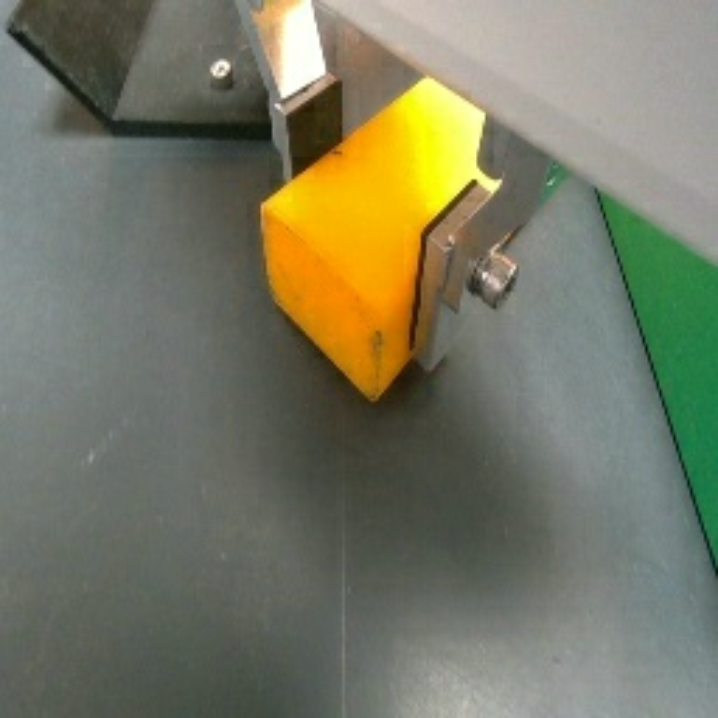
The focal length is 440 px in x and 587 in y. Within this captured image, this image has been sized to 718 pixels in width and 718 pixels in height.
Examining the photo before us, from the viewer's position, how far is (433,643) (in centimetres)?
11.5

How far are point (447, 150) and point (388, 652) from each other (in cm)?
13.0

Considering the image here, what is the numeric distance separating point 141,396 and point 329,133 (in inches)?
3.93

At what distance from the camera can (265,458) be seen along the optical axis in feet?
0.44

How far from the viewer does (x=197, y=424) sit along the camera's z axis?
13.8cm

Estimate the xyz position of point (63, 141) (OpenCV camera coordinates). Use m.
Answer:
(-0.129, -0.073, 0.193)

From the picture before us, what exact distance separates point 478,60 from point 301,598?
0.10 metres

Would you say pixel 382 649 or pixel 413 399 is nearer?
pixel 382 649

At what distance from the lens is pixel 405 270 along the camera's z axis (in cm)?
13.5

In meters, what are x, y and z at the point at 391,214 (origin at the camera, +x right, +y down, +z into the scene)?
(0.013, -0.036, 0.147)

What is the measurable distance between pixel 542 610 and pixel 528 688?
0.02m

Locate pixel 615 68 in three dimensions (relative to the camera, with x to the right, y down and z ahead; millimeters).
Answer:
(34, -28, 55)

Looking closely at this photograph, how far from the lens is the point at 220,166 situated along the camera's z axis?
7.49 inches

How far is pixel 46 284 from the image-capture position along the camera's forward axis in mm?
159

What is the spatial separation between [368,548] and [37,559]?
0.09m

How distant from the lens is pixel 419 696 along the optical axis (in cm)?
10.9

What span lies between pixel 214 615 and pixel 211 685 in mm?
12

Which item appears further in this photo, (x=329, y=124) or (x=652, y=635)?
(x=329, y=124)

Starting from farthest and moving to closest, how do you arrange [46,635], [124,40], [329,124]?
[124,40], [329,124], [46,635]

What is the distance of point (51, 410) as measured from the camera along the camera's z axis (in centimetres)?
13.8

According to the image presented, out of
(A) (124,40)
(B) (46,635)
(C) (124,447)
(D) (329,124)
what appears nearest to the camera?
(B) (46,635)

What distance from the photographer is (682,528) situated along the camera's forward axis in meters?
0.13

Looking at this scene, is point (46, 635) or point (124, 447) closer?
point (46, 635)
